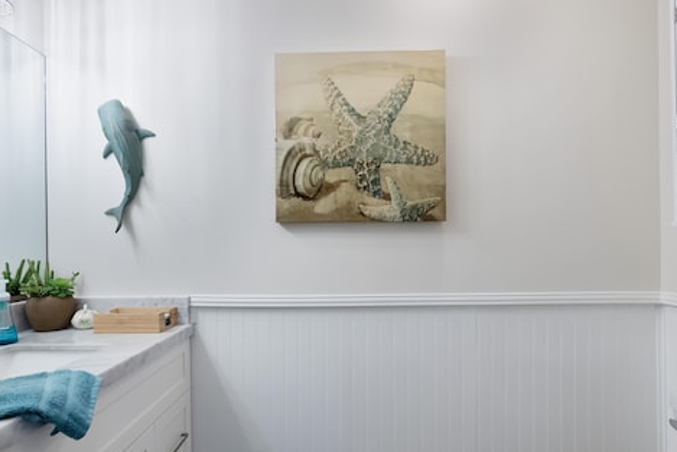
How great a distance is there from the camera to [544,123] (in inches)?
69.7

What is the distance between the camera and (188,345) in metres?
1.72

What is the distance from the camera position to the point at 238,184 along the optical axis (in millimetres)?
1776

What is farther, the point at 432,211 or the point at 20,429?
the point at 432,211

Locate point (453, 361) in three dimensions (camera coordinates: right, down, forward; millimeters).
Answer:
(447, 529, 1729)

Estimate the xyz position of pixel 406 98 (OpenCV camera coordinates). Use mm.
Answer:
(255, -477, 1734)

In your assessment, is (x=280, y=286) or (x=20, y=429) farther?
(x=280, y=286)

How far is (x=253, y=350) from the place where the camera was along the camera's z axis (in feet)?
5.72

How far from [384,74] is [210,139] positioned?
28.5 inches

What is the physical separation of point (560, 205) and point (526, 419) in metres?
0.83

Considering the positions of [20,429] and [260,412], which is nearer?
[20,429]

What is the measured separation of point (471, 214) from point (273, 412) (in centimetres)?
109

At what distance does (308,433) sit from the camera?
5.62ft

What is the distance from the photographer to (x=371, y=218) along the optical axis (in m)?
1.72

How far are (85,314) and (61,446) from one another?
836mm

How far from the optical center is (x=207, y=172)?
178 centimetres

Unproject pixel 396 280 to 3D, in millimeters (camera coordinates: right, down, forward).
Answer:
(223, 216, 1741)

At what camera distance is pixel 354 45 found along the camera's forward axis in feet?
5.86

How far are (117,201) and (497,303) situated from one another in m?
1.55

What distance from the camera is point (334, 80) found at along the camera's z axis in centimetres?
174

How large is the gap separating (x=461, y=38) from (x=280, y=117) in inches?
29.9
